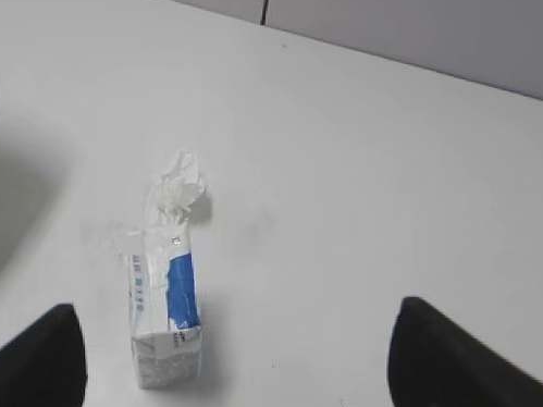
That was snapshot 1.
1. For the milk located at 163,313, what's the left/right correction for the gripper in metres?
left by 0.037 m
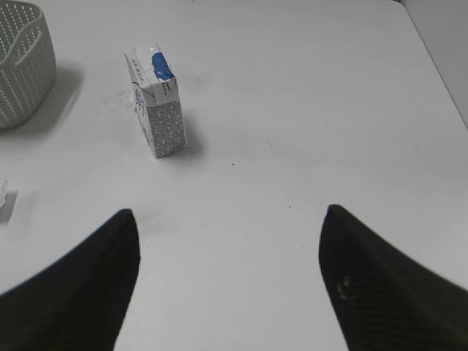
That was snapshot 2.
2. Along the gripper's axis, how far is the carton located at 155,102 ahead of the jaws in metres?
0.234 m
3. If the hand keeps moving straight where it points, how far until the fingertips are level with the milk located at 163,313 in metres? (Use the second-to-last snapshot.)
0.127 m
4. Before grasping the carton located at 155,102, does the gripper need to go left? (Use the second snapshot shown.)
yes
